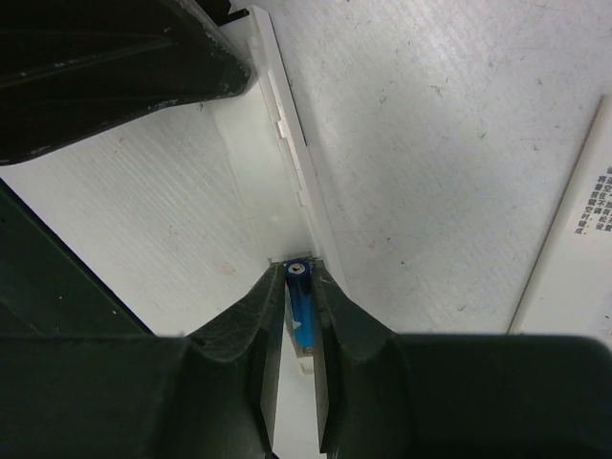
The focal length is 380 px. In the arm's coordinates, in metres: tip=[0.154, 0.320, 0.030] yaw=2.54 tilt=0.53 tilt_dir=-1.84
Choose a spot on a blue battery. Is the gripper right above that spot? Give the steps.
Blue battery: at (298, 268)
Spot straight below the gripper: (296, 275)
Error right in the image ≈ 0.001 m
Error up in the image ≈ 0.003 m
Image right, in the arm's axes = (cos(yaw), sin(yaw)) = (cos(2.54), sin(2.54)) = (-0.824, 0.566)
Image up, in the arm's axes = (-sin(yaw), cos(yaw)) = (-0.566, -0.824)
Move = error right * image right + error up * image up = 0.001 * (-0.824, 0.566) + 0.003 * (-0.566, -0.824) = (-0.003, -0.002) m
Target = tip + move = (0.154, 0.320) + (-0.003, -0.002) = (0.151, 0.318) m
Length of the move = sqrt((-0.003)^2 + (-0.002)^2) = 0.004 m
Lined up (within 0.02 m)? 0.004 < 0.02, so yes
